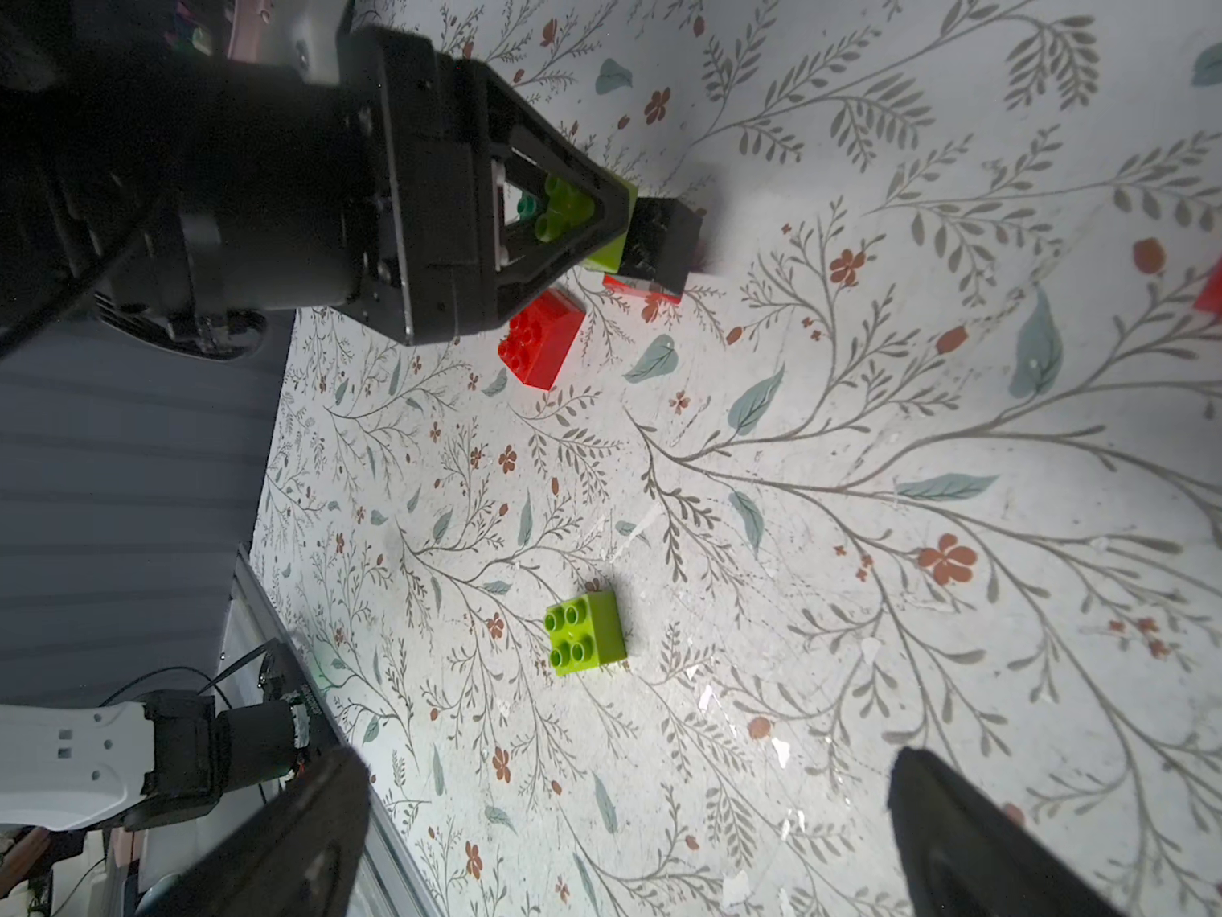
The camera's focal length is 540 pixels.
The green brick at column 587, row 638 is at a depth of 0.257m.
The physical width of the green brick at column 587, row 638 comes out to 0.037m.
